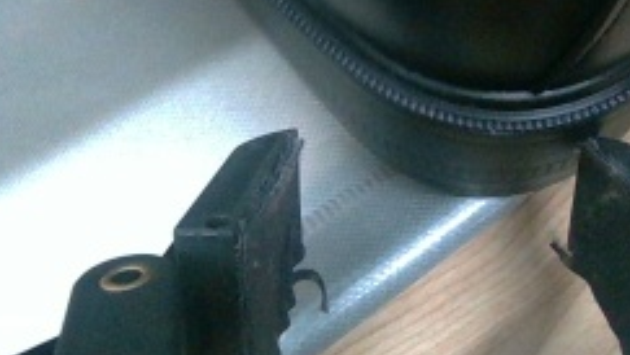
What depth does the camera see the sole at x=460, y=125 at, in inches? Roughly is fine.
Around 3 inches

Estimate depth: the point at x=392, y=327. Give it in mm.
Around 120 millimeters

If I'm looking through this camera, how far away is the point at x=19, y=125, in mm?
Around 164 millimeters

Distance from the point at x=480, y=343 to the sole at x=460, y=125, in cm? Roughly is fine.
Around 5 centimeters

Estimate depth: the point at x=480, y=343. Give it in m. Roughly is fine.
Around 0.11 meters

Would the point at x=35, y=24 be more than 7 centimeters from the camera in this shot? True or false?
True

